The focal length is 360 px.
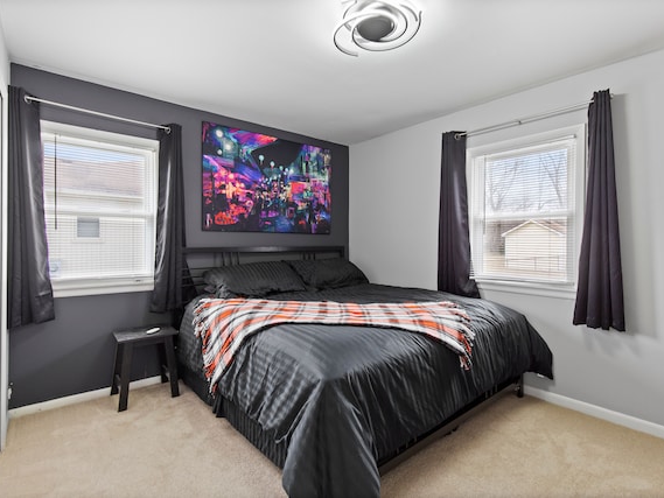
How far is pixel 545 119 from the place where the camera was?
280 centimetres

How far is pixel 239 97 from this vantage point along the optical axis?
2.96 metres

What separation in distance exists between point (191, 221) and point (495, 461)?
2.84 meters

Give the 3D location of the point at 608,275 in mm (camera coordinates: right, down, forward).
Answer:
(1816, 176, 2416)

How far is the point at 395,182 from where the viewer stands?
12.8ft

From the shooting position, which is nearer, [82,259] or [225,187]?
[82,259]

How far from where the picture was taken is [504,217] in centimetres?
308

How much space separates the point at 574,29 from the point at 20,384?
4.13 m

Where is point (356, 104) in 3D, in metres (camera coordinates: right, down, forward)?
(0.21, -1.25, 3.14)

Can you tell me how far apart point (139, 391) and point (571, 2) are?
3.74 m

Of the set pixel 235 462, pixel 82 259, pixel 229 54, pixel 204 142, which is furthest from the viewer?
pixel 204 142

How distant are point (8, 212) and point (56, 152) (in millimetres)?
562

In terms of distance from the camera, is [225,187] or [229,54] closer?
[229,54]

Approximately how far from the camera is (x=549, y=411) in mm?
2620

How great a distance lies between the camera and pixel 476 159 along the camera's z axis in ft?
10.6

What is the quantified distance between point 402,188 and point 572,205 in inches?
61.6

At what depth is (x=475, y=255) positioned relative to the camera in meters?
3.26

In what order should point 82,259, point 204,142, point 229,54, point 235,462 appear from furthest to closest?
point 204,142, point 82,259, point 229,54, point 235,462

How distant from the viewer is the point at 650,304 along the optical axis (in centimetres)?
235

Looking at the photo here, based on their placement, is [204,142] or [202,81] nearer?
[202,81]

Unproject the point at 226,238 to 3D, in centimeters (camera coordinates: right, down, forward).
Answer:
(-101, -10, 345)

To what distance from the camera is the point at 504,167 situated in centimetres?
308

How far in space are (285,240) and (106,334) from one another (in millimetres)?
1823
